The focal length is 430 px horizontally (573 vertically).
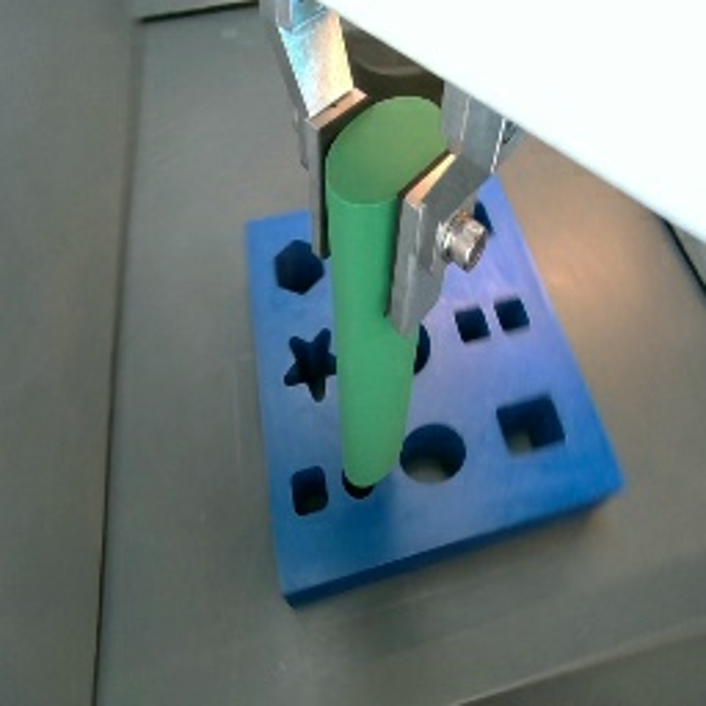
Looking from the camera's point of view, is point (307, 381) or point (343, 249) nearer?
point (343, 249)

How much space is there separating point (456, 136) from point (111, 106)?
49.7 cm

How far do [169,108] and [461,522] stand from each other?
1.538ft

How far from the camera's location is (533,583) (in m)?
0.301

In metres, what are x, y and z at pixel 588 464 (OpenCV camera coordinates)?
(0.161, 0.054, 0.282)

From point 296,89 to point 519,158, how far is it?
0.404 m

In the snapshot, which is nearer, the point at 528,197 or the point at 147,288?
the point at 147,288

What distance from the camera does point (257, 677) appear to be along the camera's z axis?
0.924 feet

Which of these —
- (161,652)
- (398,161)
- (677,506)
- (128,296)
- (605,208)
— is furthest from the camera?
(605,208)

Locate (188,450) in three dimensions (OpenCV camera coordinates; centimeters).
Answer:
(-12.4, 5.6, 34.2)

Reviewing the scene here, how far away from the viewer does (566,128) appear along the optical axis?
7.5 cm

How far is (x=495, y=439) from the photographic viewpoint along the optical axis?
29.0 centimetres

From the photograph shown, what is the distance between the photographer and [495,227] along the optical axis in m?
0.361

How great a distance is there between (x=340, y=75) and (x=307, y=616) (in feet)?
0.845

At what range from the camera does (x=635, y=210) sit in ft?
1.416

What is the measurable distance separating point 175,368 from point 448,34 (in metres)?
0.340

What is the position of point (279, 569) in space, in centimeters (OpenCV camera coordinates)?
(-3.9, 9.7, 26.0)

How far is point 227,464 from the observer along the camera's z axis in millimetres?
338

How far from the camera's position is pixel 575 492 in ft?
0.905

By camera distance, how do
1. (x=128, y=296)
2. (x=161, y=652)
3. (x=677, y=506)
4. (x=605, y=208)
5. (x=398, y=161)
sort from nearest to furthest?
(x=398, y=161) < (x=161, y=652) < (x=677, y=506) < (x=128, y=296) < (x=605, y=208)

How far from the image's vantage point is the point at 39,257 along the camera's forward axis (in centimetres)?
34.7

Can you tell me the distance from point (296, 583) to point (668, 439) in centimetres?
30.3

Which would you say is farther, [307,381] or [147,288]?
[147,288]
